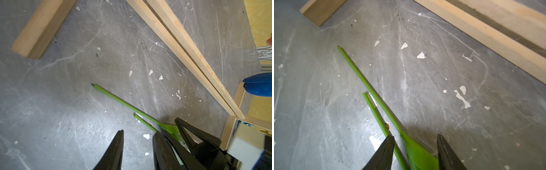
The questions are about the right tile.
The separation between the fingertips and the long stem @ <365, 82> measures 9.2cm.
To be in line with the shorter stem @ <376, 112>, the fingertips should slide 4.7cm left.
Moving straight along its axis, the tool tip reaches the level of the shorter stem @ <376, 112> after 3.1cm.
